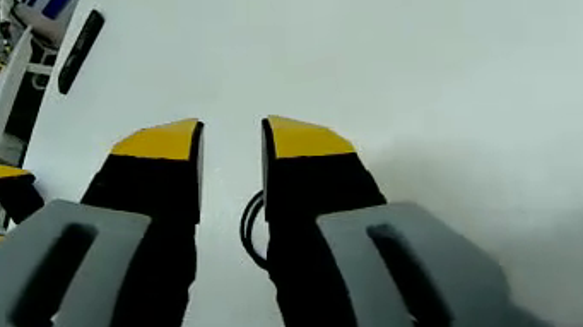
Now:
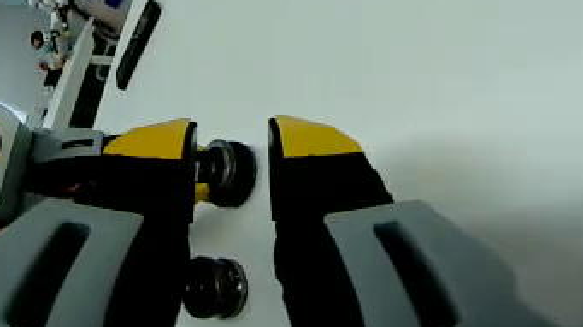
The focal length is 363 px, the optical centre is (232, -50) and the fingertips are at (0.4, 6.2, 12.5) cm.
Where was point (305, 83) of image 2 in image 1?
[258, 88]
